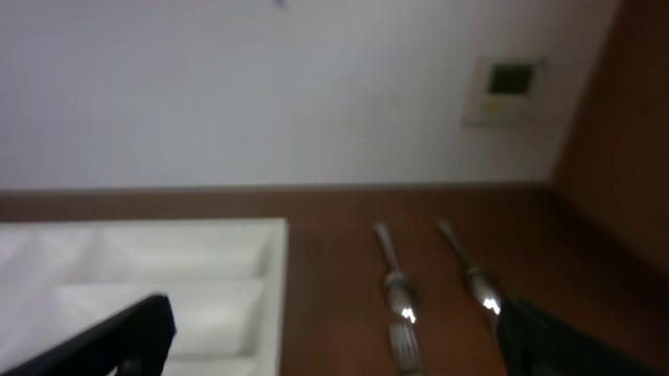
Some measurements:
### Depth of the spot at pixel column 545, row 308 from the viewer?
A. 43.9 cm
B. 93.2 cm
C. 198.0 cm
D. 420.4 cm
A. 43.9 cm

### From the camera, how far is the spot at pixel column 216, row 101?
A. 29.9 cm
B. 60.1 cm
B. 60.1 cm

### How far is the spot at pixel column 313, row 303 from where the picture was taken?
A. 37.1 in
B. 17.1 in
B. 17.1 in

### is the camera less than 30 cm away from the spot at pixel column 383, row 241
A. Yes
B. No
B. No

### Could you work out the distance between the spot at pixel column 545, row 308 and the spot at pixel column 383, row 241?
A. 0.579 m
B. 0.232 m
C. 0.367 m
B. 0.232 m

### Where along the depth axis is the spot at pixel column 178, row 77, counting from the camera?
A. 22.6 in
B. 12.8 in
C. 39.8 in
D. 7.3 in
A. 22.6 in

